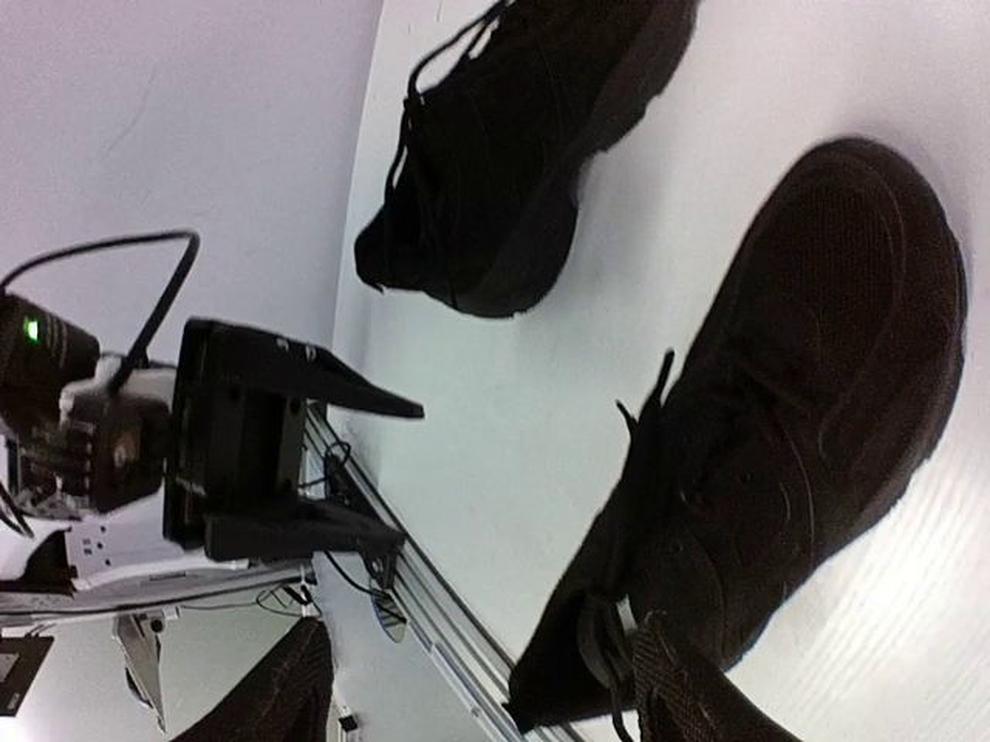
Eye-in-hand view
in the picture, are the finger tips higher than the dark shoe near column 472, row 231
No
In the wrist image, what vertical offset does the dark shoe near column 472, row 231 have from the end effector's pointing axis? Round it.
Up: 3 cm
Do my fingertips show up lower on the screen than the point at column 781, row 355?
Yes
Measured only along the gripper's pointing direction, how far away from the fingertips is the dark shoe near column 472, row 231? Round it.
22 cm
